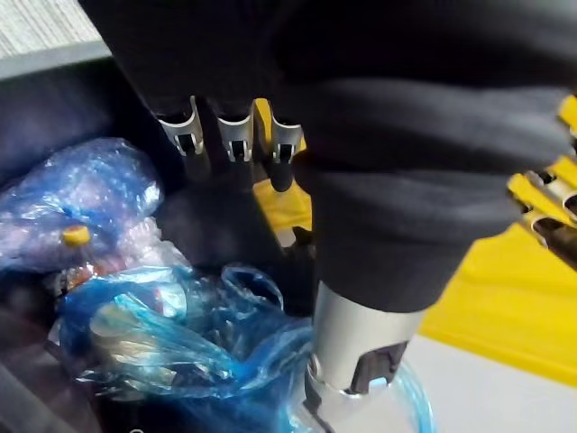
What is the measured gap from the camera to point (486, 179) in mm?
64

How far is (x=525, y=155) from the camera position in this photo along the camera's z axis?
58 millimetres

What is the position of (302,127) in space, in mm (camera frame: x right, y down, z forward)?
(2, -24, 67)

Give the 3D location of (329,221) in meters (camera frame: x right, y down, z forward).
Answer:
(0.010, -0.001, 0.082)

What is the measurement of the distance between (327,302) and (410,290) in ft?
0.10

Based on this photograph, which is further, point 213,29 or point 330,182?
point 330,182

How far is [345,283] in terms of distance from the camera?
96mm

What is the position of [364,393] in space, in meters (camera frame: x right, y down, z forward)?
(0.031, 0.075, 0.123)

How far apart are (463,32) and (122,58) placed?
3.05 inches

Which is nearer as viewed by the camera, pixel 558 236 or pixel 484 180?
pixel 484 180

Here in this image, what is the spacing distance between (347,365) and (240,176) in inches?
5.65

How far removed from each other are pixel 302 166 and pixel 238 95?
0.99 inches

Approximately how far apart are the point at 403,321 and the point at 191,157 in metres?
0.13

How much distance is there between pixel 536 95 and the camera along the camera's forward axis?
5.3 cm

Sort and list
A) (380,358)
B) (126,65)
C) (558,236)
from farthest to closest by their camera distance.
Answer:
(558,236)
(380,358)
(126,65)

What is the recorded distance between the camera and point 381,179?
0.07 metres

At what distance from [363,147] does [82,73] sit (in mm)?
208

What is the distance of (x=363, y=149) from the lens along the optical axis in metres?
0.07

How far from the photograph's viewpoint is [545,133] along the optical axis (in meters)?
0.06

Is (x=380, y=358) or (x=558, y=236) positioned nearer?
(x=380, y=358)

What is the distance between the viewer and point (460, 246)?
7.6cm

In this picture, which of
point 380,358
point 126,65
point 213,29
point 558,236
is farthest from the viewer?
point 558,236

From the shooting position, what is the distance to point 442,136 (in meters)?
0.06
